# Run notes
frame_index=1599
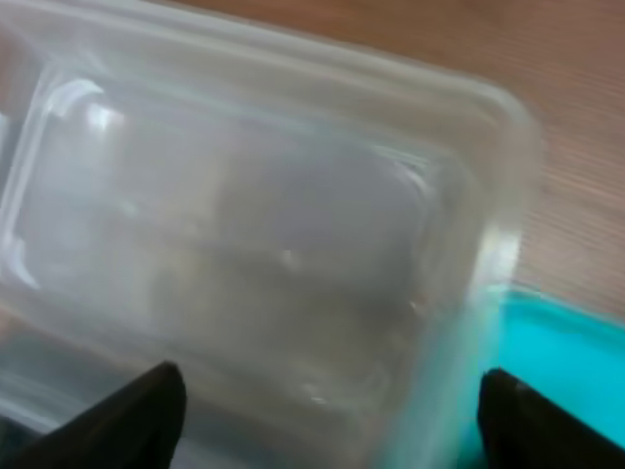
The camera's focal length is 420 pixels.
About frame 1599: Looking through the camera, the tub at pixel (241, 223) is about 27.8 cm away.
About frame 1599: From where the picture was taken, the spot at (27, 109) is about 30.1 cm away.
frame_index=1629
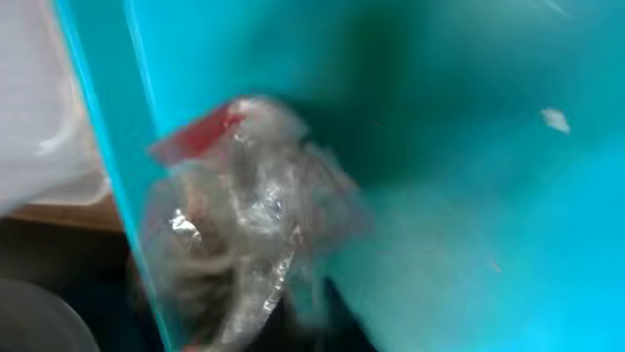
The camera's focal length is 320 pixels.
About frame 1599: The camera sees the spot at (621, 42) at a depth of 23.9 cm.
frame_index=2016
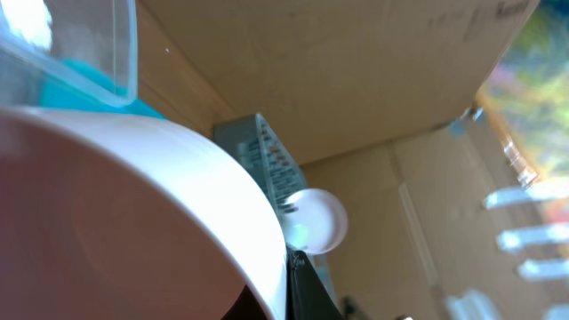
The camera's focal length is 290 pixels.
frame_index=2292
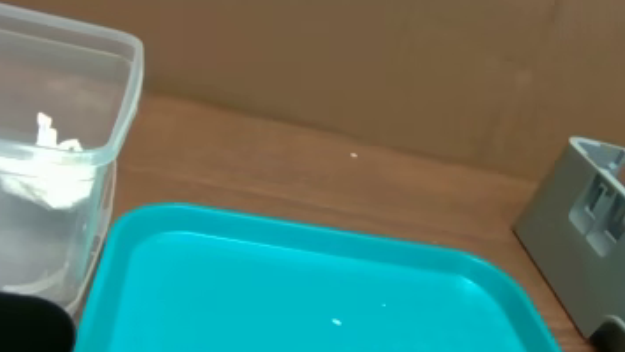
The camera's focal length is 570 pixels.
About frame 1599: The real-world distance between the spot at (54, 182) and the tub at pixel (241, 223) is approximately 14.4 cm.
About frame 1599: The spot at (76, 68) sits 30.3 cm from the camera.
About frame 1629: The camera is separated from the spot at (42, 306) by 11.7 cm.
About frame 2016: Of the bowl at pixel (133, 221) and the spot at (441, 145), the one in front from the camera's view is the bowl at pixel (133, 221).
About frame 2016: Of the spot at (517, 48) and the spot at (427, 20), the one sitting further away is the spot at (517, 48).
